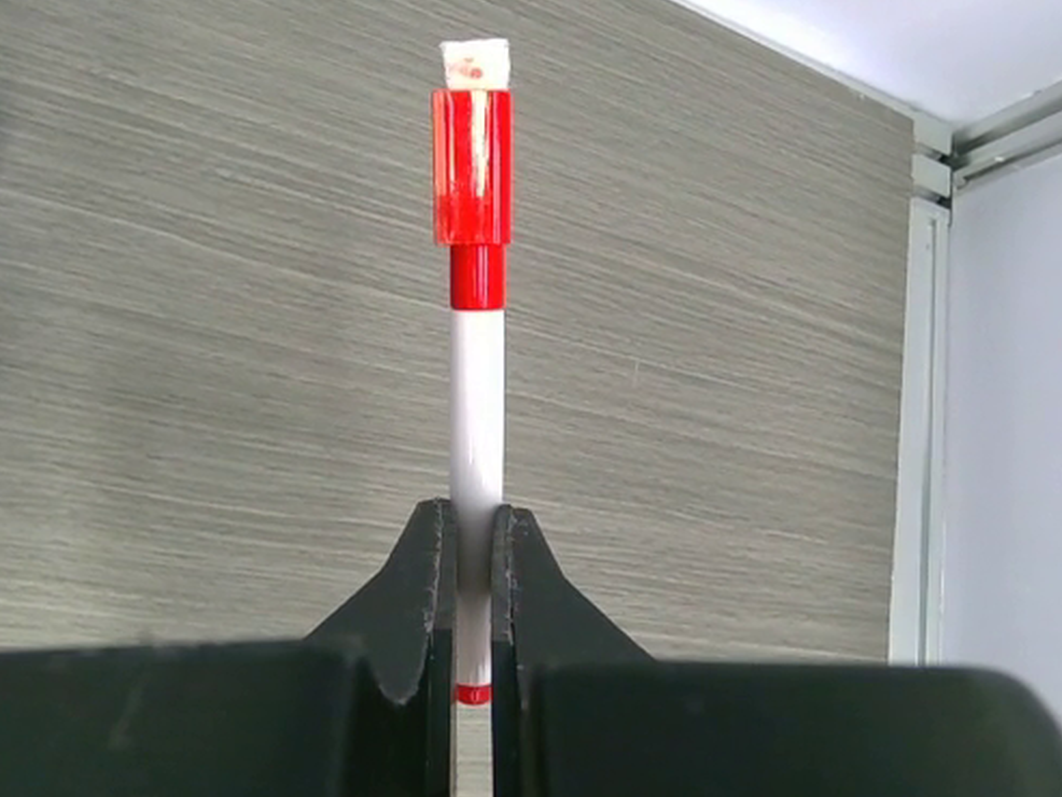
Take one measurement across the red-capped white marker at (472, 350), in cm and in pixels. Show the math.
Actual size ≈ 9.9 cm
Edges: (472, 42), (472, 703)
Size in pixels = 703 - 42 = 661 px
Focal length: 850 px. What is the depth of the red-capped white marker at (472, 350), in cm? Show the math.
Depth = focal length * actual size / size in pixels = 850 * 9.9 / 661 = 12.7 cm
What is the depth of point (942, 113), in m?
0.530
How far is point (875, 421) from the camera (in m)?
0.465
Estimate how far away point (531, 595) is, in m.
0.100
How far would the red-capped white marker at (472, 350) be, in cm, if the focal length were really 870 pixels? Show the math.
Depth = focal length * actual size / size in pixels = 870 * 9.9 / 661 = 13.0 cm
